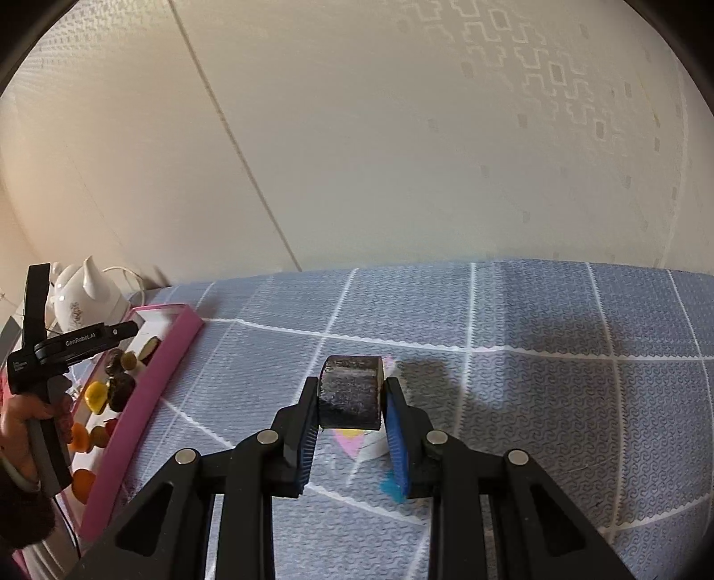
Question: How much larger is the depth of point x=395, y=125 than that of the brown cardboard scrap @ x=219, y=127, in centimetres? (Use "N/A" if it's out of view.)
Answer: N/A

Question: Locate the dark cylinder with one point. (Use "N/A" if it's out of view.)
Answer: x=350, y=396

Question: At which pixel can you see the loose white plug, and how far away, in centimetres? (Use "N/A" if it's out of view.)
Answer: N/A

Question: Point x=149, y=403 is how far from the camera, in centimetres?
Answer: 20.7 cm

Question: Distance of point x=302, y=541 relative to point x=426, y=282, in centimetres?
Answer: 20.6 cm

